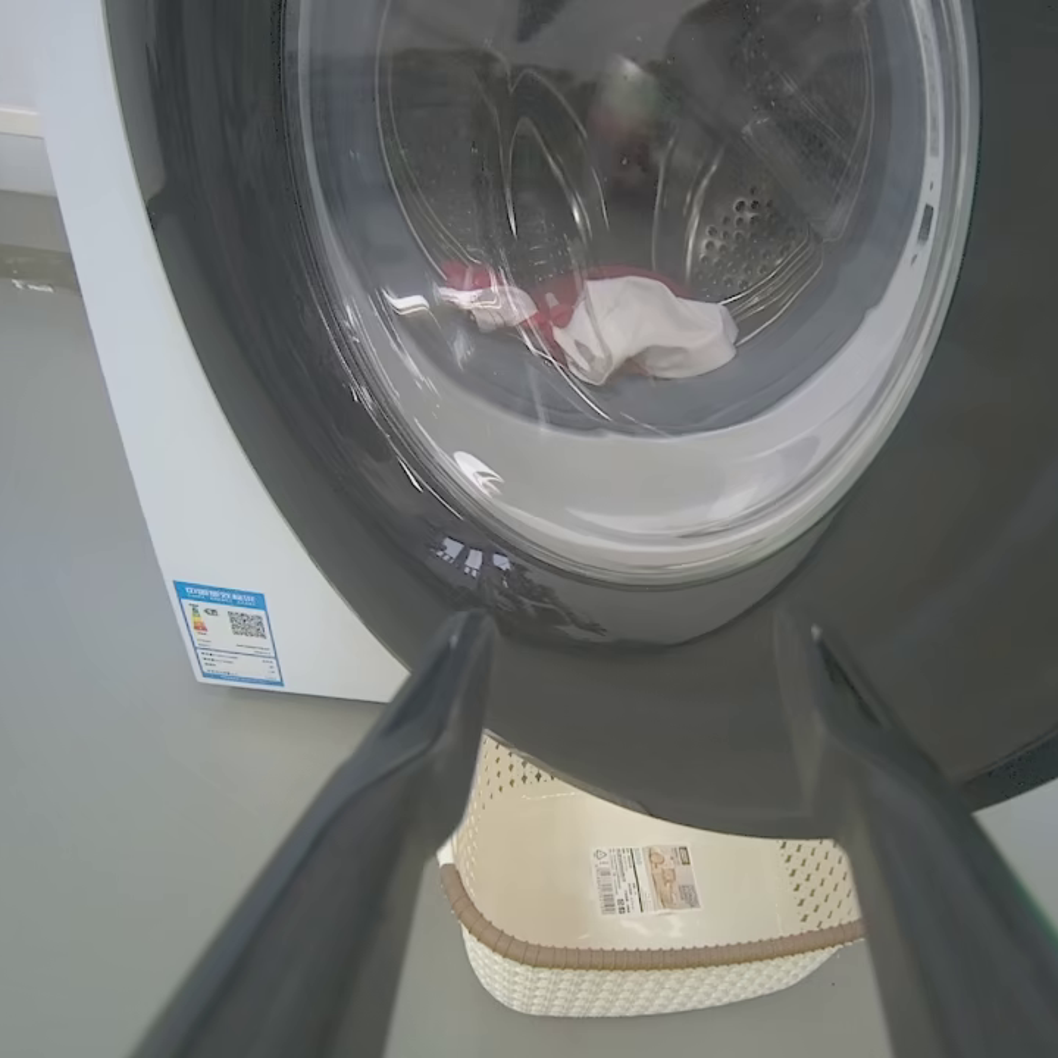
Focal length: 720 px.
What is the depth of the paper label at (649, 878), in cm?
58.8
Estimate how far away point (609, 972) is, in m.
0.383
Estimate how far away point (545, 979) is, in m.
0.396
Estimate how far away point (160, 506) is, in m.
0.493
